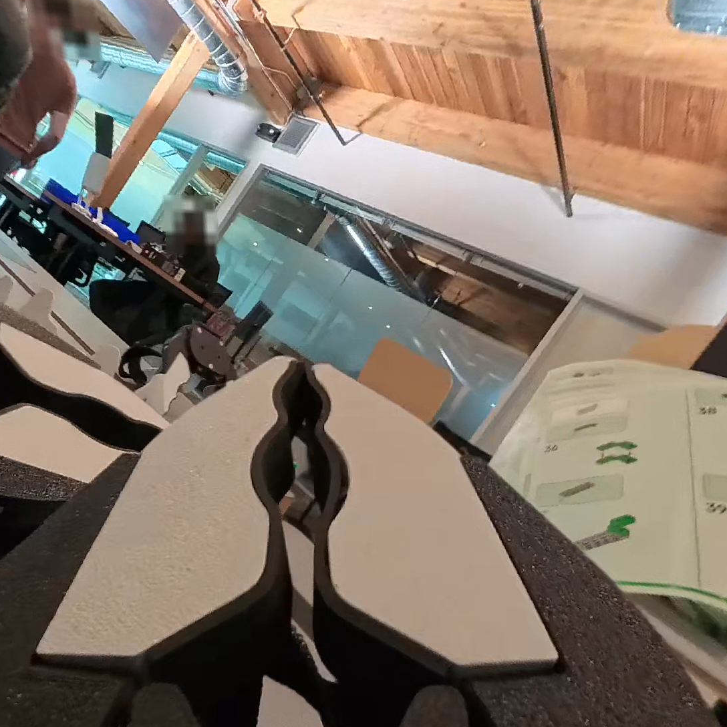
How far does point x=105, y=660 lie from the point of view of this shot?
The camera sees point x=105, y=660 at a depth of 0.06 metres.
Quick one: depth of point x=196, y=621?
Measured from the camera, point x=196, y=621 is 0.06 metres away.
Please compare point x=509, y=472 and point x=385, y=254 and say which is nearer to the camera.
In this photo, of point x=509, y=472 and point x=385, y=254, the one closer to the camera is point x=509, y=472.
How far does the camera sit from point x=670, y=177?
The range from the camera to point x=670, y=177 is 4.04 metres.
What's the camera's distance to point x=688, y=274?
Point x=688, y=274 sits 3.84 metres from the camera.
